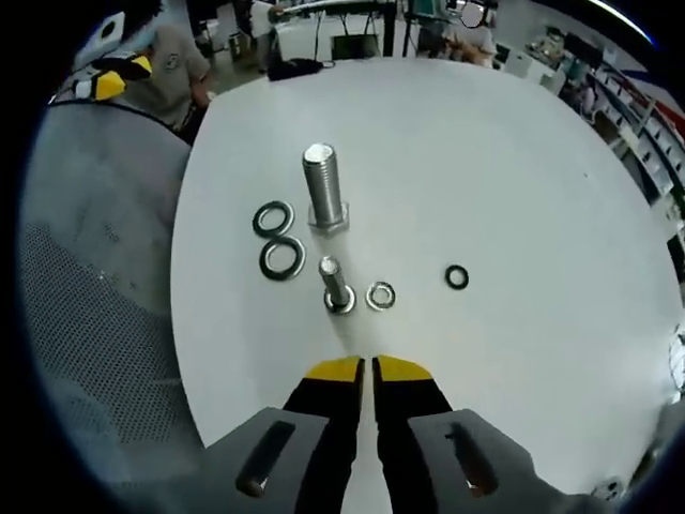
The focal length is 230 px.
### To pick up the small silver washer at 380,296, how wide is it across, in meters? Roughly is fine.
0.02 meters.

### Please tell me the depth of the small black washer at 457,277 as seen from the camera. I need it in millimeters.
153 millimeters.

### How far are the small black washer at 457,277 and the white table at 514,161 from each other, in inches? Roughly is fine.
8 inches.

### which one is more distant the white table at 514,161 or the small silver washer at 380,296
The white table.

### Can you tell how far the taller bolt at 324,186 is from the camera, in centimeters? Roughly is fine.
13 centimeters.

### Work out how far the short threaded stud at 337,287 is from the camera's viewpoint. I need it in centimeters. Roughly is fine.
11 centimeters.

